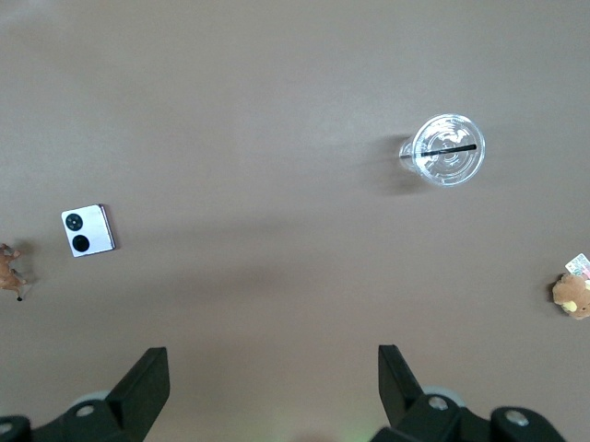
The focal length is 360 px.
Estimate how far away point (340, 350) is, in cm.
67.8
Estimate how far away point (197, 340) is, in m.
0.685
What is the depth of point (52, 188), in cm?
64.6
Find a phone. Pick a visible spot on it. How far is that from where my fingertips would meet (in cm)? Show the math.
Where the fingertips would meet: at (273, 352), depth ≈ 16.4 cm
Phone: at (87, 226), depth ≈ 63.9 cm
Forward = object depth − fingertip depth = 63.9 − 16.4 = 47.5 cm
Right of the fingertips ≈ -36.9 cm
Down from the fingertips ≈ -5.3 cm
Total distance = √(forward² + right² + down²) = √(47.5² + (-36.9)² + (-5.3)²) = 60.4 cm
